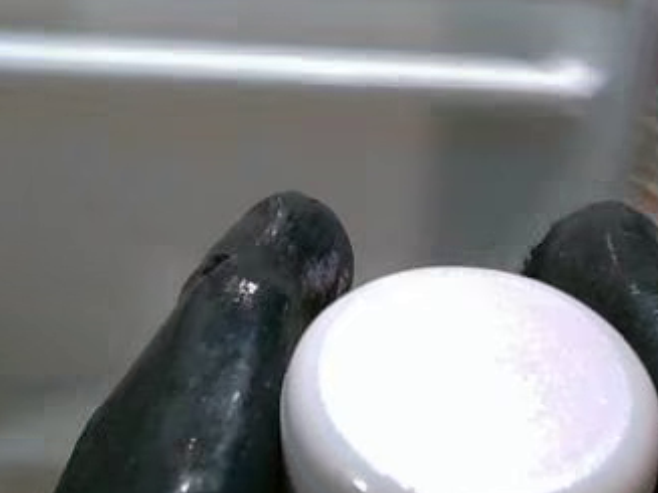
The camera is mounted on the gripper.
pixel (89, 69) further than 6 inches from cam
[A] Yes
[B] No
[A] Yes
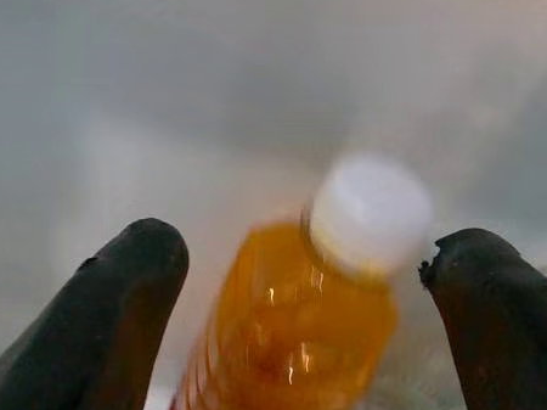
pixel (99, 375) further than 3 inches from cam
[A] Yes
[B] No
[B] No
